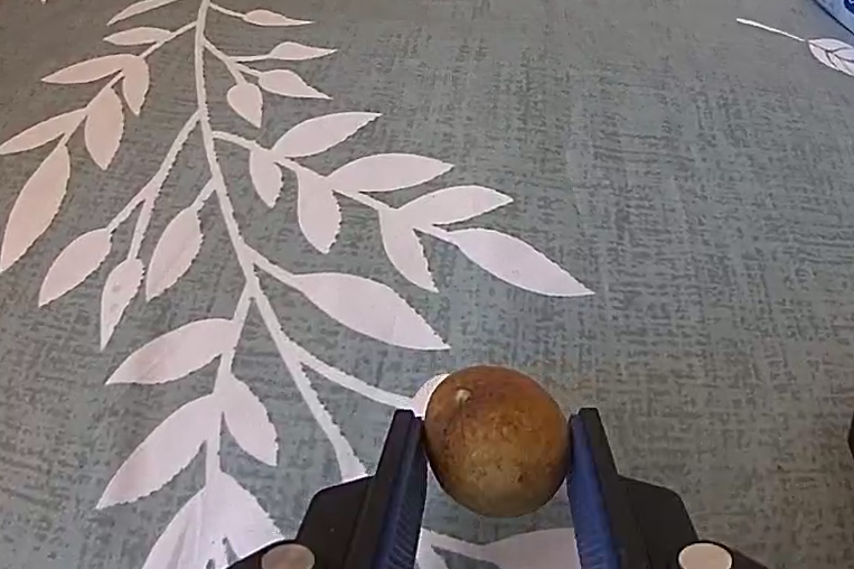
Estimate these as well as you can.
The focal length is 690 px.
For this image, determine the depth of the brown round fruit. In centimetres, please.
10.9 cm.
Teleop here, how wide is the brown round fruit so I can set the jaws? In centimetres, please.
2.4 cm.
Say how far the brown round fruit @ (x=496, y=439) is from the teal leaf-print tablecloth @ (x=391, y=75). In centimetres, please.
17.7 cm.
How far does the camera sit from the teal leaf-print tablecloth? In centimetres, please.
25.2 cm.
